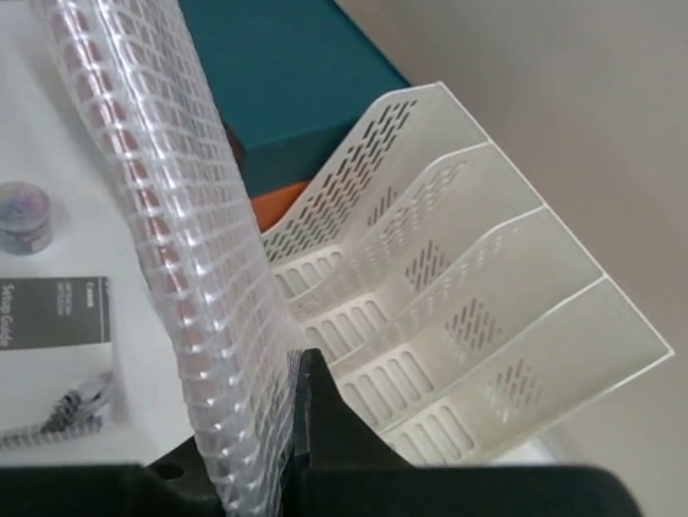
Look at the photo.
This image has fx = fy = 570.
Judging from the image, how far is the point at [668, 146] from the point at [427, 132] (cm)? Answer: Around 21.7 centimetres.
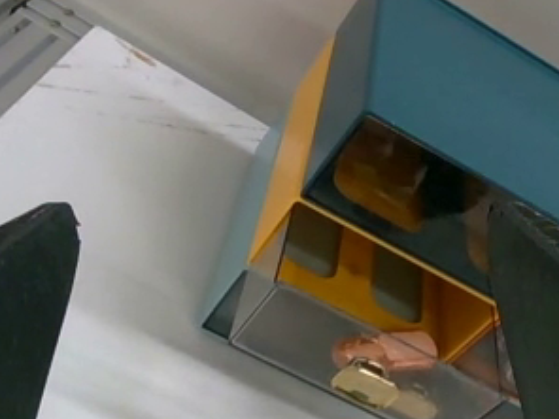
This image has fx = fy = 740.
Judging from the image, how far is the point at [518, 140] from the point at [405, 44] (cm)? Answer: Around 10.1 centimetres.
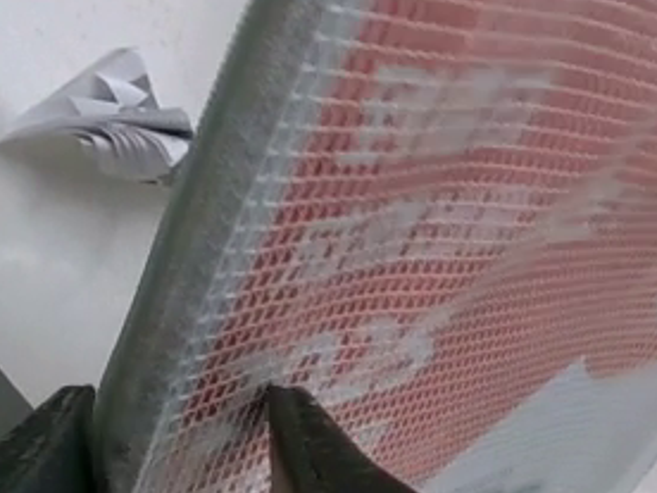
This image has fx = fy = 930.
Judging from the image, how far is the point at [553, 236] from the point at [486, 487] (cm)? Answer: Around 8.9 centimetres.
